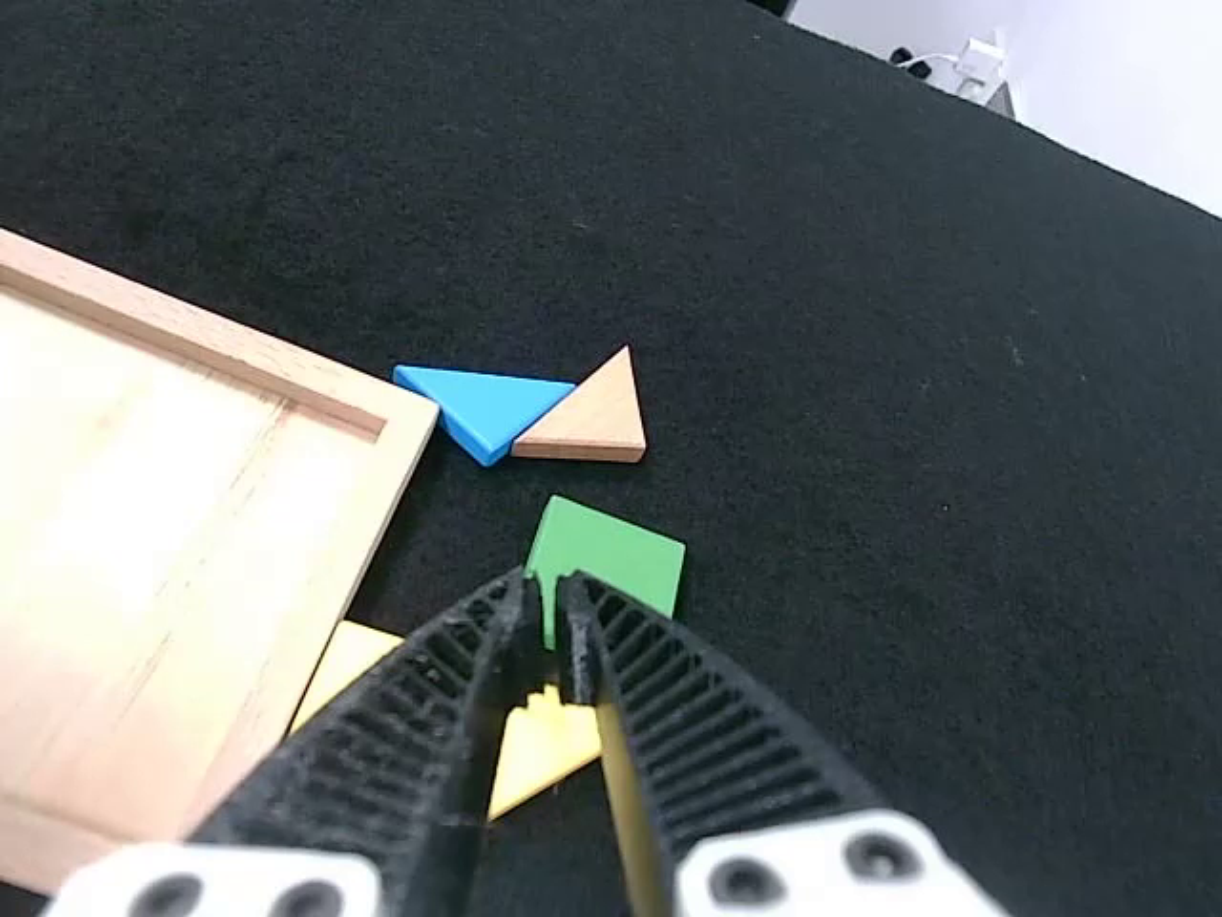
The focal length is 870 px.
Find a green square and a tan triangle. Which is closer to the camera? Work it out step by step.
Green square: pixel (613, 556), depth ≈ 19.6 cm
Tan triangle: pixel (596, 417), depth ≈ 21.6 cm
Comparison: 19.6 < 21.6
Closer to the camera: green square
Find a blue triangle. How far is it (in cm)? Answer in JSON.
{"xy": [487, 405], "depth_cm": 20.9}
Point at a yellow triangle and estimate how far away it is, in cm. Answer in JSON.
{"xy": [527, 751], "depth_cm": 17.7}
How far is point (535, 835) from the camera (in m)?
0.171
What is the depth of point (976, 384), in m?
0.274
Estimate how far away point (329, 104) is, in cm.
25.6
